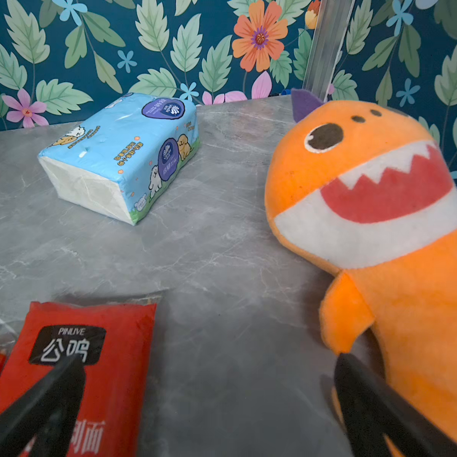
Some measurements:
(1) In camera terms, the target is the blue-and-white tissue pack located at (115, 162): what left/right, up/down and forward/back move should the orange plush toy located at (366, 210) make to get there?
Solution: Left 6 in / up 2 in / forward 3 in
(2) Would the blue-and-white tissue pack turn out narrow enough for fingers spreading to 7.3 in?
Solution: Yes
